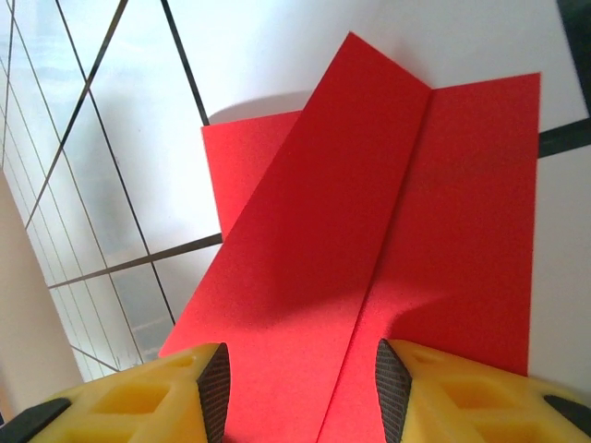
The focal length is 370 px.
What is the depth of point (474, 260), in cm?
7.1
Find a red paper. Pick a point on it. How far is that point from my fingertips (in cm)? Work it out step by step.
Where the fingertips would meet: pixel (303, 359), depth: about 9.3 cm
Red paper: pixel (280, 294), depth: about 10.0 cm
Forward = object depth - fingertip depth = 10.0 - 9.3 = 0.7 cm
Right of the fingertips: about -0.6 cm
Down from the fingertips: about -1.5 cm
Distance = sqrt(forward^2 + right^2 + down^2) = sqrt(0.7^2 + (-0.6)^2 + (-1.5)^2) = 1.8 cm
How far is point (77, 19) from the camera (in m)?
0.180
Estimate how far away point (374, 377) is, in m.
0.098
